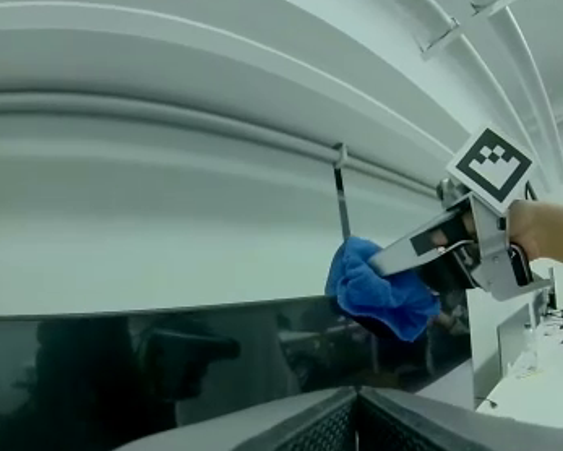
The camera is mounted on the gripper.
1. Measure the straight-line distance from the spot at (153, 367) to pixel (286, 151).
Around 77.9 centimetres
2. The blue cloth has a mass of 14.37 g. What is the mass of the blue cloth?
The mass of the blue cloth is 14.37 g.
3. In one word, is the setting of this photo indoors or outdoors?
Indoors
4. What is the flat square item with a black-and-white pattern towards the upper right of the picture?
A fiducial marker
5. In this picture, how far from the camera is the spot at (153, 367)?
Around 15.4 centimetres
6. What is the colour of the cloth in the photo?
Bright blue
